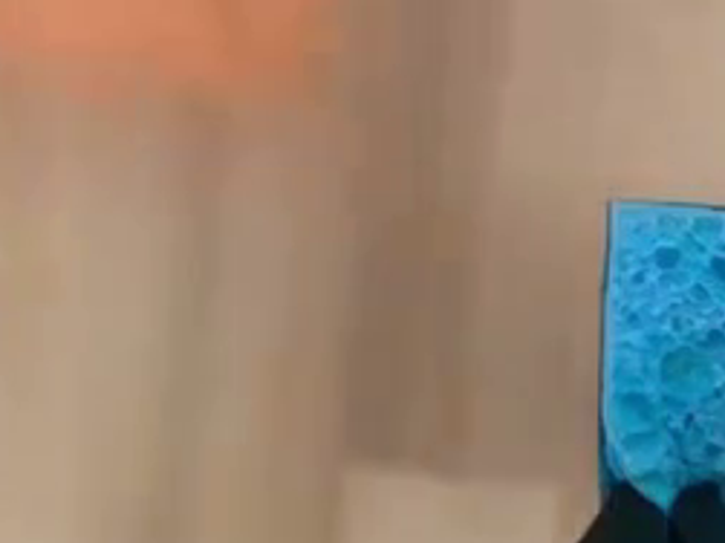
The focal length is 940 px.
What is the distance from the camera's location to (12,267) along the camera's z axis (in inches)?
7.35

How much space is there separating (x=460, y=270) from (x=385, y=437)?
1.37 inches

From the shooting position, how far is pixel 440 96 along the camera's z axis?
177 millimetres

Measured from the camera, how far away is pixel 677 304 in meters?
0.10

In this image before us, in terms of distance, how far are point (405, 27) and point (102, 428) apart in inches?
3.63

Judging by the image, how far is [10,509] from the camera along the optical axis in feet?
0.61

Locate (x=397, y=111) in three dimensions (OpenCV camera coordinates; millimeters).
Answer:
(7, -29, 178)

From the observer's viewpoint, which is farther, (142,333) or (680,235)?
(142,333)

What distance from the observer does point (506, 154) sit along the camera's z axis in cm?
17.6

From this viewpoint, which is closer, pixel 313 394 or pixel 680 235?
pixel 680 235

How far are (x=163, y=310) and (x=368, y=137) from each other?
0.05m

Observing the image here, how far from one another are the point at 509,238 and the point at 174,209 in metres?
0.06

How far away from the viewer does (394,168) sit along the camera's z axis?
17.8 cm

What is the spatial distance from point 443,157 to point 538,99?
21 millimetres

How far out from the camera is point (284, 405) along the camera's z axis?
0.18 meters

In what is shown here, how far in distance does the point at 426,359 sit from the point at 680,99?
0.07 m

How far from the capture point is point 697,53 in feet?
0.56

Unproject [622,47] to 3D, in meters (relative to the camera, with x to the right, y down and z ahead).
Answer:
(0.048, -0.042, 0.173)

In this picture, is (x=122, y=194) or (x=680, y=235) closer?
(x=680, y=235)

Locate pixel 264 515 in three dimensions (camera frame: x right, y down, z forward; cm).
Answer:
(-1.8, 4.6, 18.2)

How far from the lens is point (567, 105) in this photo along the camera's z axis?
0.572 ft
